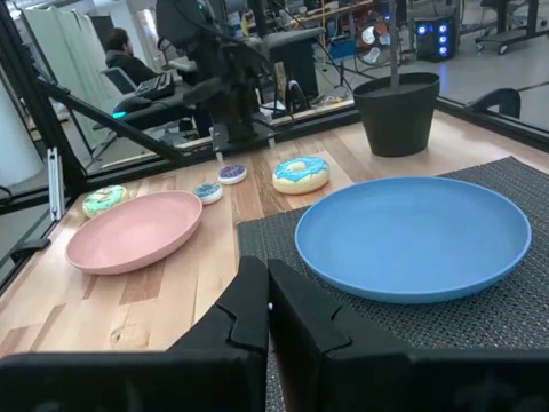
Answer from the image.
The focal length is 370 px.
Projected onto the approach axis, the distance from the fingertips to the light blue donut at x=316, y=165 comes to 42.3 centimetres.
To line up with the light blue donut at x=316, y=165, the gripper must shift right.
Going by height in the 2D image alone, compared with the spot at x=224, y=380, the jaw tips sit higher.
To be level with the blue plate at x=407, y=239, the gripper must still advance 23.3 centimetres.
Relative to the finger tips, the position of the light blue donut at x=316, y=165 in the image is higher.
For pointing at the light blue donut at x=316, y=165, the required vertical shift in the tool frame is down.
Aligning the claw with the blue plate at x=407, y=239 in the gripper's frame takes 16.0 centimetres to the right and 9.7 centimetres down.
